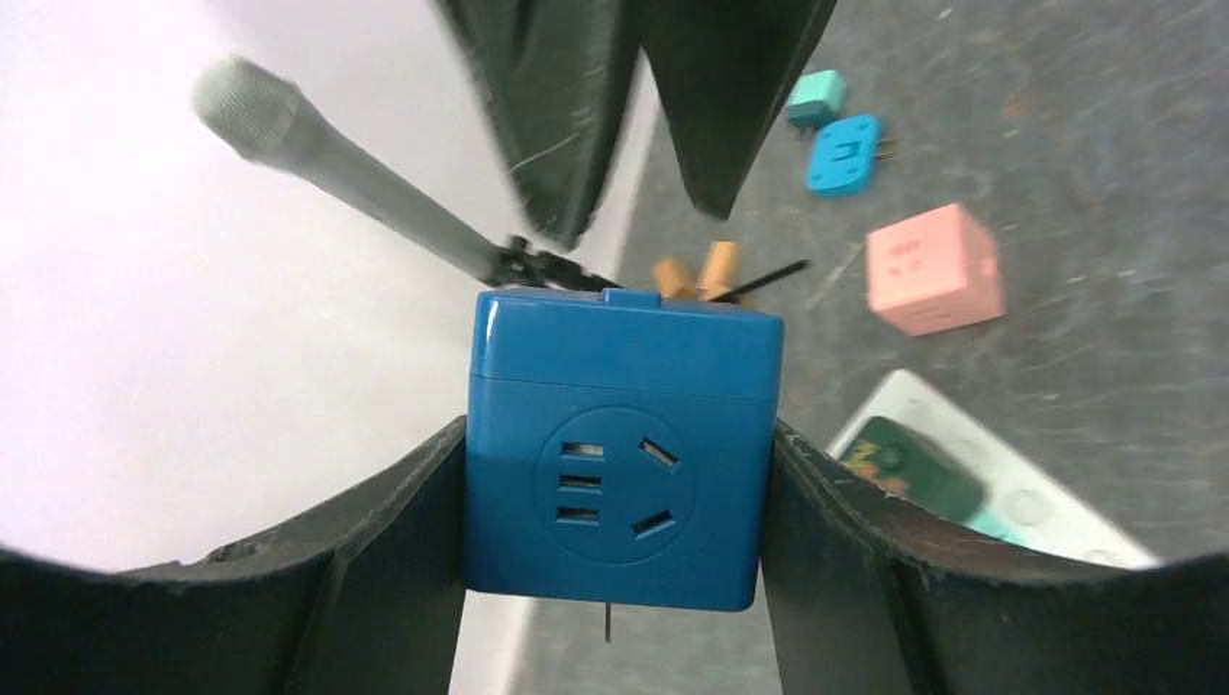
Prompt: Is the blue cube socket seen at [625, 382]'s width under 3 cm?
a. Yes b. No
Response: b.

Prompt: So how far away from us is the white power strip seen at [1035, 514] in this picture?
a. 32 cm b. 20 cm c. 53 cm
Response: a.

